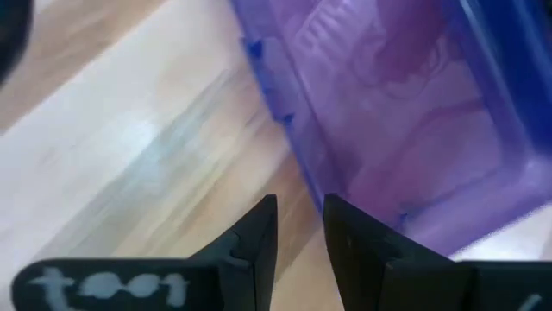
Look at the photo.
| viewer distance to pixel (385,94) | 6.2 inches |
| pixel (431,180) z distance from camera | 6.3 inches |
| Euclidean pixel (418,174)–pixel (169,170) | 5.2 inches |
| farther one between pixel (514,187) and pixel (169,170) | pixel (514,187) |
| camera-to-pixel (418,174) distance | 6.2 inches |
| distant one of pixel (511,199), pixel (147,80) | pixel (511,199) |
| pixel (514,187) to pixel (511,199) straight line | 0.3 inches |
